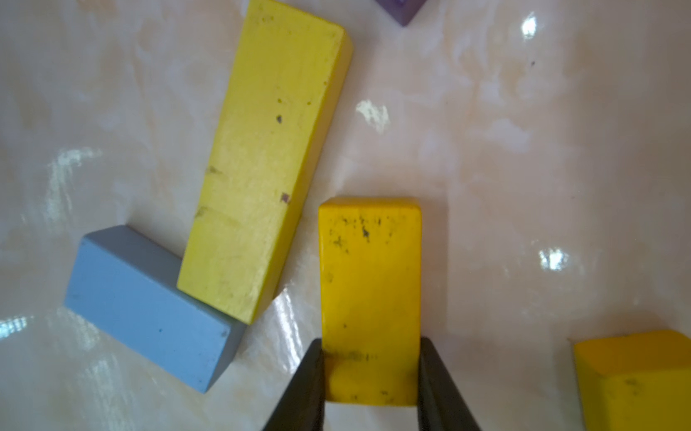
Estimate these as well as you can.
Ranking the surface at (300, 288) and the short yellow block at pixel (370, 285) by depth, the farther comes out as the surface at (300, 288).
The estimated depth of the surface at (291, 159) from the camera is 8.6 cm.
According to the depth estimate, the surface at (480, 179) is 8.7 cm from the camera.
